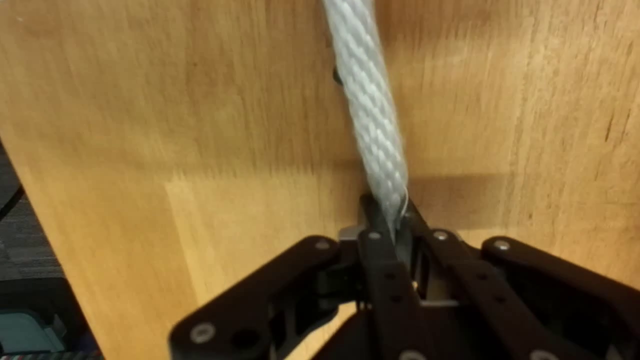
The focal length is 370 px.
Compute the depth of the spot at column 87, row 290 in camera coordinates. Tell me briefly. Close to 19.9 centimetres.
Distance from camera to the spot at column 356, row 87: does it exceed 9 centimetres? yes
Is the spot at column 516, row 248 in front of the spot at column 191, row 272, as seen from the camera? yes
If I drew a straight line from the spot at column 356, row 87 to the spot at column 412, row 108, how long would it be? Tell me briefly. Close to 2.9 centimetres.
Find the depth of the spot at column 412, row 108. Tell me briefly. 15.0 centimetres from the camera.
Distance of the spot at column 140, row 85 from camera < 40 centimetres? yes
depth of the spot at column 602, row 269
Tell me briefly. 18.5 centimetres from the camera.
